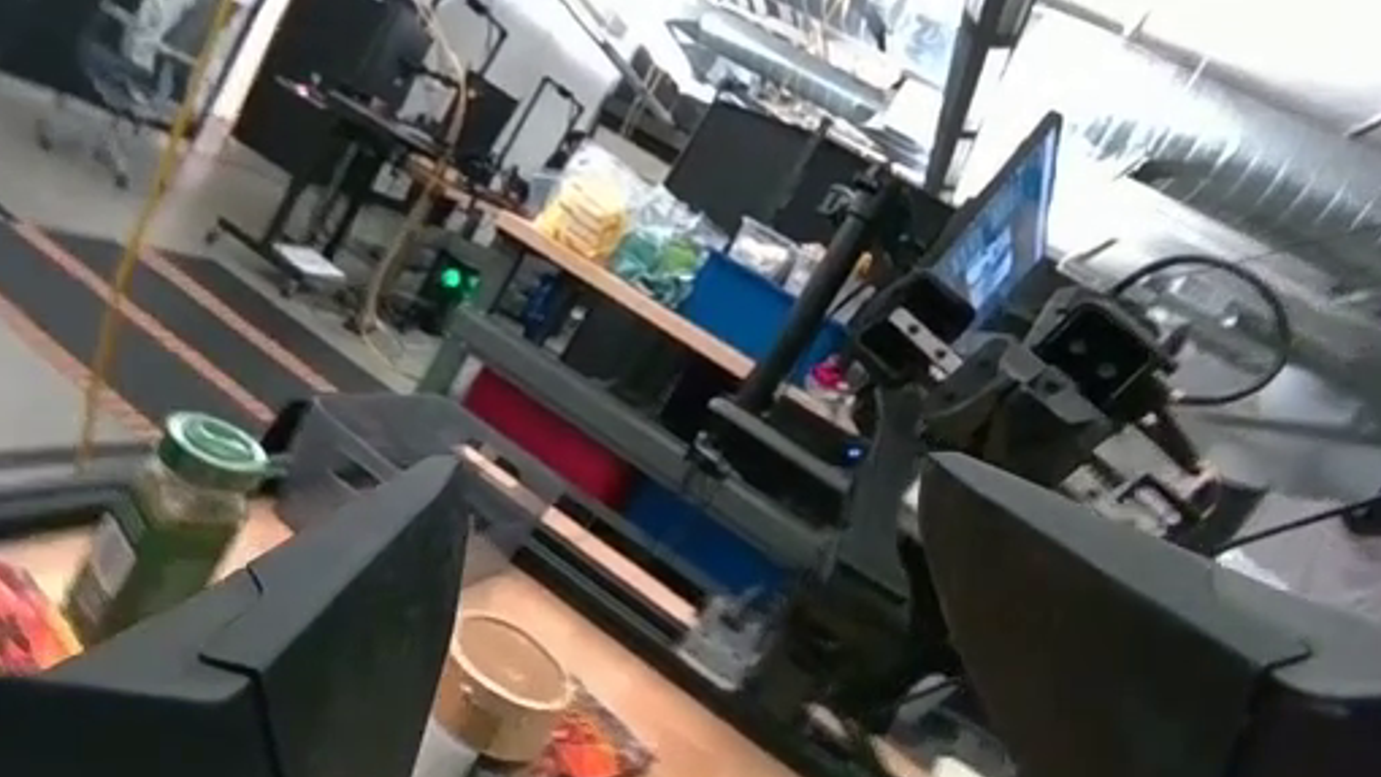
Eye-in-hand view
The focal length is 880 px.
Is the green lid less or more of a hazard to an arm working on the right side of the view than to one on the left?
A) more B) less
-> B
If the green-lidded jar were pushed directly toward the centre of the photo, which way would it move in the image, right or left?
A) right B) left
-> A
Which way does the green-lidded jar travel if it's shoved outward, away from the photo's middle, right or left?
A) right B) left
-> B
